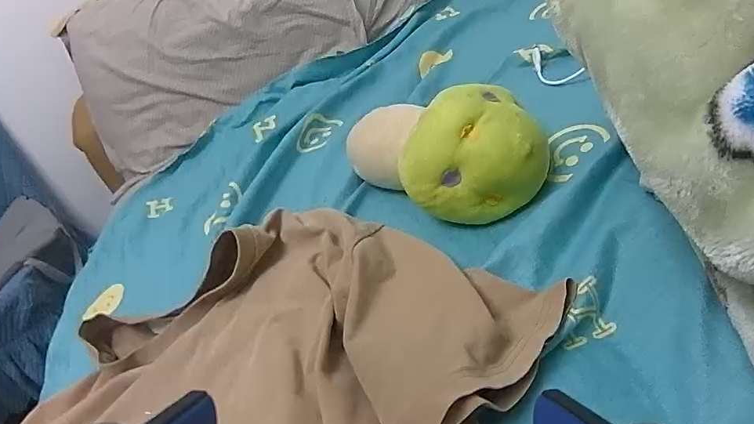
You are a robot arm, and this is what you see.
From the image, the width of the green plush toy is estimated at 10.0 cm.
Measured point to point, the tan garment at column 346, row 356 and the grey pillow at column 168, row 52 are 73.4 cm apart.
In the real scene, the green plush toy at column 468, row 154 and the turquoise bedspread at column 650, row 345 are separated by 19.4 cm, point to point.
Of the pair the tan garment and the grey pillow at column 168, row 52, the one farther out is the grey pillow.
